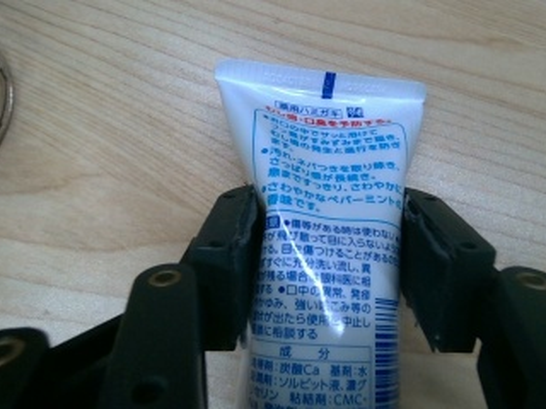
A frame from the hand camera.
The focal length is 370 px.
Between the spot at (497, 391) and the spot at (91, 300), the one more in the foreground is the spot at (497, 391).
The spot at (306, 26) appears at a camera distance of 126 mm.
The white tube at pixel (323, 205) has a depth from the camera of 79 mm.
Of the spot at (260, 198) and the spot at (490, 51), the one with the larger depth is the spot at (490, 51).
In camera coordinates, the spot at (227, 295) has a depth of 70 mm.
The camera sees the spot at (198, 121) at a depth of 121 mm.
